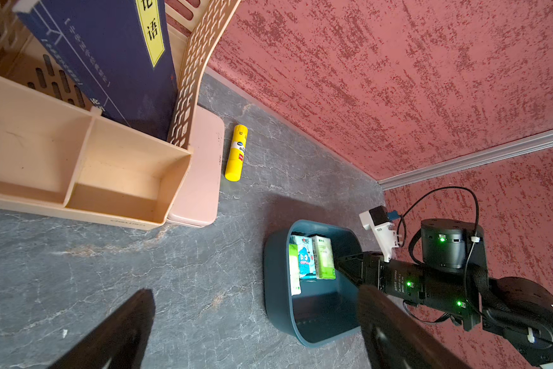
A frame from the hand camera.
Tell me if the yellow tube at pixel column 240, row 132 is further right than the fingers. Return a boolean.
false
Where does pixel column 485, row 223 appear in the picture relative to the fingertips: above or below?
above
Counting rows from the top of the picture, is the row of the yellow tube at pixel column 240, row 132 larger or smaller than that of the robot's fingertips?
smaller
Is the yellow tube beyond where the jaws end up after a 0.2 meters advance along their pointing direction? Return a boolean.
true
